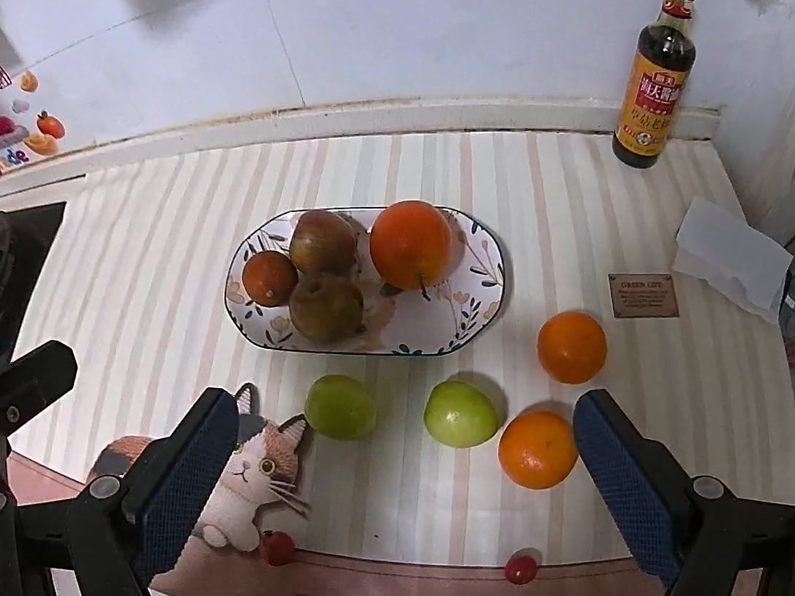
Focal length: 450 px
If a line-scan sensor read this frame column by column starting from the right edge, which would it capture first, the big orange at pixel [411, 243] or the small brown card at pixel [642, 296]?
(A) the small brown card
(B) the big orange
A

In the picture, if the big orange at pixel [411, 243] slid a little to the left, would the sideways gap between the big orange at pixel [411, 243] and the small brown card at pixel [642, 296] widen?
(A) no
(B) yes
B

